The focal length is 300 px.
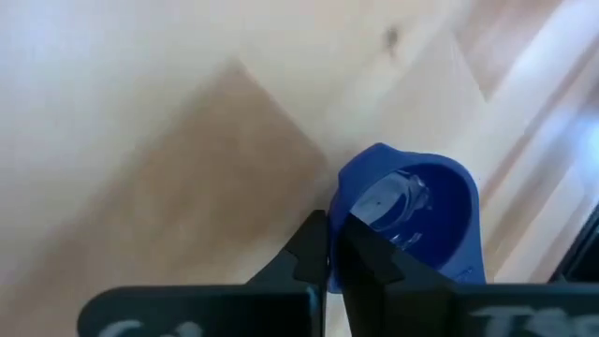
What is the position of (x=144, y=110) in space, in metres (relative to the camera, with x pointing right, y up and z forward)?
(-0.041, 0.016, 0.079)

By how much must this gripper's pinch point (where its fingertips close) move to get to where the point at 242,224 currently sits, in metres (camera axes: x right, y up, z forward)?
(-0.029, 0.002, -0.012)

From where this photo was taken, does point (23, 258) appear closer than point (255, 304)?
No

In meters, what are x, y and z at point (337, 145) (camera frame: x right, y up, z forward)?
(0.013, 0.009, 0.108)

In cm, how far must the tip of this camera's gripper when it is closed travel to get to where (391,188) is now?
2.7

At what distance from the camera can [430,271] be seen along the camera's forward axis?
0.06m

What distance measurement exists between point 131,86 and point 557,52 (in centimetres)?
20.5

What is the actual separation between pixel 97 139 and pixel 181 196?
0.083 ft

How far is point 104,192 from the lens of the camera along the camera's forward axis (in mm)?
78

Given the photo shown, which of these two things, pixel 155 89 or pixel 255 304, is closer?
pixel 255 304

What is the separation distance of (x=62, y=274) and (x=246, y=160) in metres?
0.06

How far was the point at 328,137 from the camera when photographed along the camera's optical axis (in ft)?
0.35

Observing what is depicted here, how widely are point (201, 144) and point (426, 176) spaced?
0.08m

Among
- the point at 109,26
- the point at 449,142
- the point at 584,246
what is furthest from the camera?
the point at 584,246

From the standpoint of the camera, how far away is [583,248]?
0.743ft

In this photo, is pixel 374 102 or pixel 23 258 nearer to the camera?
pixel 23 258

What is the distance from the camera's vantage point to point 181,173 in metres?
0.09

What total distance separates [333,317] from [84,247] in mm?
92

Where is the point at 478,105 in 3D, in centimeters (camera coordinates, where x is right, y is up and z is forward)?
(8.2, 3.1, 14.0)

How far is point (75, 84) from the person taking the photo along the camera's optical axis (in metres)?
0.07

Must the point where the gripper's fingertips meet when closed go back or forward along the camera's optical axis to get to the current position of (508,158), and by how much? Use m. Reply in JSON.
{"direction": "forward", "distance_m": 0.050}

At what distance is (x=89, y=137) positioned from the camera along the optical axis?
0.244 feet

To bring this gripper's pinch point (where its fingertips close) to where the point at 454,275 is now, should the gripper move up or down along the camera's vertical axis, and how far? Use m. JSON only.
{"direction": "down", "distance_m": 0.021}

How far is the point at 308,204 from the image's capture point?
10.7 cm

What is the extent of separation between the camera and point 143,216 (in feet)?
0.27

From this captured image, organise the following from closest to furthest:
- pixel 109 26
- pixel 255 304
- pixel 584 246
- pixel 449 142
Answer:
pixel 255 304, pixel 109 26, pixel 449 142, pixel 584 246

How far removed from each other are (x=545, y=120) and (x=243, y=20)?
176 mm
